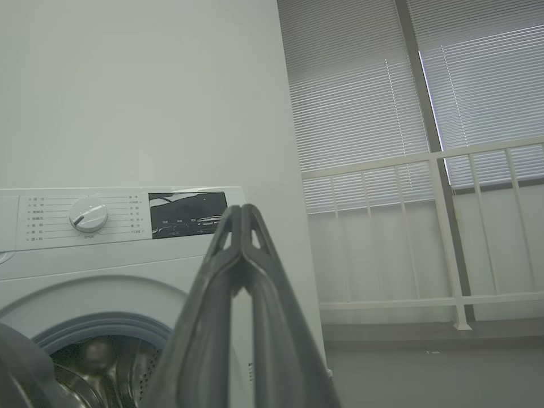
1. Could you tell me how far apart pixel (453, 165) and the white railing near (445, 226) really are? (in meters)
0.3
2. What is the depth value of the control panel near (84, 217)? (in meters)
0.4
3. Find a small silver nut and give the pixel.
Not in view
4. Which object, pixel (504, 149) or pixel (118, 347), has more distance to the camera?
pixel (504, 149)
